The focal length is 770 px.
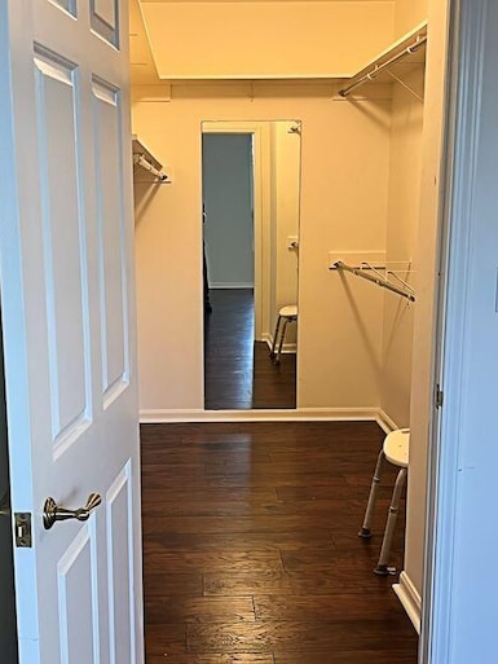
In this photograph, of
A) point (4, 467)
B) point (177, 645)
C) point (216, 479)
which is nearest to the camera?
point (4, 467)

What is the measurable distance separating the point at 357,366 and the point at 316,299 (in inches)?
21.1

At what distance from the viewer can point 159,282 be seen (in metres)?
5.06

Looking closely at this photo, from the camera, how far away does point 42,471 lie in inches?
47.5

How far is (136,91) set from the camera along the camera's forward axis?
15.8 feet

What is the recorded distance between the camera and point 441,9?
2.39 meters

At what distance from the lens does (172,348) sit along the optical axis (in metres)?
5.13

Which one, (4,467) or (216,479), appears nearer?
(4,467)

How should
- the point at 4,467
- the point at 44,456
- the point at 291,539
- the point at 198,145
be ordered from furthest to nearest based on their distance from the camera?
the point at 198,145
the point at 291,539
the point at 4,467
the point at 44,456

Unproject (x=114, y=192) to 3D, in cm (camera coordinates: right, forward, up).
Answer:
(-30, 170, 31)

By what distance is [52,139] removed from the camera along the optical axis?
1270 millimetres

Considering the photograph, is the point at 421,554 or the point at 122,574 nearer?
the point at 122,574

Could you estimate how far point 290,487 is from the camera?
3.97 metres

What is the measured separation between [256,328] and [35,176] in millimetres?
5130

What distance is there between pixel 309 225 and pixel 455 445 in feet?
10.4

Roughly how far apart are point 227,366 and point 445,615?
4.06m

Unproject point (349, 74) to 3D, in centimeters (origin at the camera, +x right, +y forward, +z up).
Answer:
(60, 468, 153)

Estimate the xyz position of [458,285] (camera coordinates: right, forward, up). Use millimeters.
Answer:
(523, 1959, 115)

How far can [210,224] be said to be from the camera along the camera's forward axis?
19.0ft

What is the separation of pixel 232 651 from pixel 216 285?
390 centimetres

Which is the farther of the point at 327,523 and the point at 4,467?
the point at 327,523

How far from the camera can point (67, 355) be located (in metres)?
1.37

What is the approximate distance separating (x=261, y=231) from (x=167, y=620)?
3.58 metres
